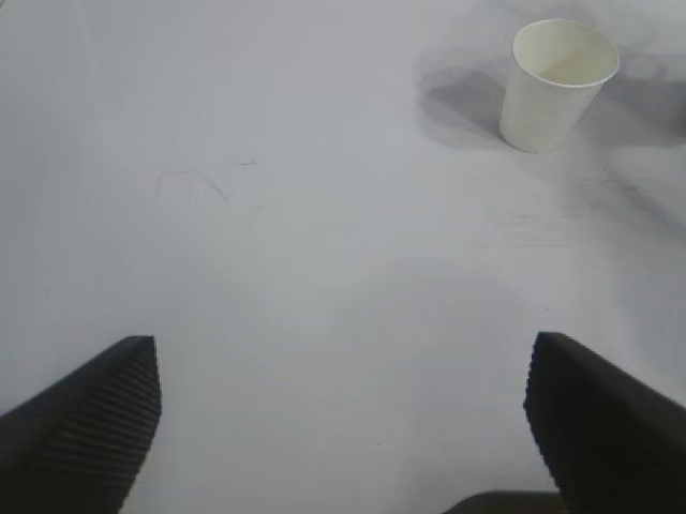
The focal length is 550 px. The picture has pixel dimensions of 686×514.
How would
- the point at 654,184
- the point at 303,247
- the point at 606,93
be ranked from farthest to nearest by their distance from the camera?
the point at 606,93
the point at 654,184
the point at 303,247

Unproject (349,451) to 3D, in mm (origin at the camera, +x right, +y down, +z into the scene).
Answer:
(0, 121, 322)

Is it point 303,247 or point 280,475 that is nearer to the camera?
point 280,475

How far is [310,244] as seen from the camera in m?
0.40

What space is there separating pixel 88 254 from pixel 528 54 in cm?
35.8

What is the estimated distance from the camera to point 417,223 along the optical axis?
0.41 meters

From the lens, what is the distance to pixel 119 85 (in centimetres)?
48.0

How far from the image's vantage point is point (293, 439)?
12.80 inches

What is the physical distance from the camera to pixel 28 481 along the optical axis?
0.247ft

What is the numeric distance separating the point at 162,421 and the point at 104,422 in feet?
0.83

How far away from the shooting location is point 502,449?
0.32 metres

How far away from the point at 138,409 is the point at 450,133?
0.39m

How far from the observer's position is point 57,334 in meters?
0.36

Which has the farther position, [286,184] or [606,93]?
[606,93]

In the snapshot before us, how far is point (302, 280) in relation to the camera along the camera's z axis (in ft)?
1.25

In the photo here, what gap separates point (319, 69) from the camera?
49.5 cm

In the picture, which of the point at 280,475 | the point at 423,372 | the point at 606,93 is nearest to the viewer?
the point at 280,475

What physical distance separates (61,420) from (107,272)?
323 millimetres

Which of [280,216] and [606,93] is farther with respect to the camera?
[606,93]

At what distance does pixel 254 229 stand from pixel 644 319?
0.28 m

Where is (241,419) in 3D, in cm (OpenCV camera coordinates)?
(-6.4, 10.5, 33.1)

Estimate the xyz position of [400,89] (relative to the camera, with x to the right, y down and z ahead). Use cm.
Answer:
(4.4, -13.5, 48.5)

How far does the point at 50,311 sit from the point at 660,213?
1.444ft
